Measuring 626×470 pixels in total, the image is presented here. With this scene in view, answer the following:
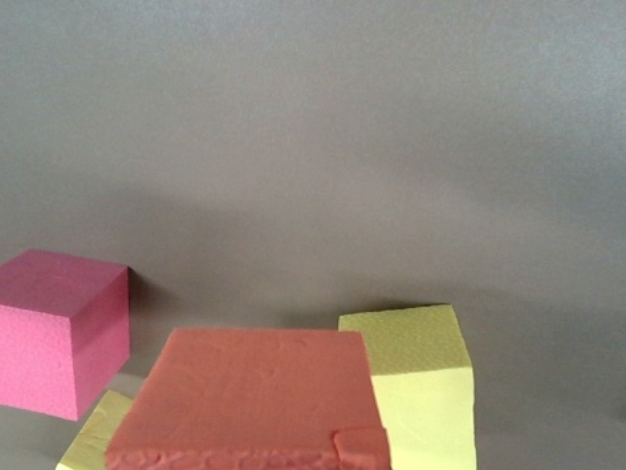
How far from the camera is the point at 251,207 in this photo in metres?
0.262

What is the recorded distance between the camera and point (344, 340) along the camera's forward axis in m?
0.153

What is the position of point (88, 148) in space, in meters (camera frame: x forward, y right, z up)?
(0.259, -0.114, 0.044)

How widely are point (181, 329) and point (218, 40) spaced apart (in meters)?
0.142

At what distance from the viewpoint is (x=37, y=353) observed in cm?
23.2

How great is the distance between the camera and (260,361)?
137 millimetres

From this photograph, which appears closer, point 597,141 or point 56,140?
point 597,141

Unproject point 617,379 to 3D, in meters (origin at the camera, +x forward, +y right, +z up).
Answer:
(0.277, 0.164, -0.078)

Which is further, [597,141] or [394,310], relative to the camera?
[394,310]

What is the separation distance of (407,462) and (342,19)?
0.202 metres

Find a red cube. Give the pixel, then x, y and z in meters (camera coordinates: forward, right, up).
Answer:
(252,450), at (0.101, -0.012, -0.044)

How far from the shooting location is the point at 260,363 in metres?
0.137

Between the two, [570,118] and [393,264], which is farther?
[393,264]

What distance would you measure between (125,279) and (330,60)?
15.8cm

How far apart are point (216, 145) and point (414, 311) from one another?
131 mm

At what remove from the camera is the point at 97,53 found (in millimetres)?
243

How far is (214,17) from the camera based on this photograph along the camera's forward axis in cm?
23.3

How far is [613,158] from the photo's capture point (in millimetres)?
239
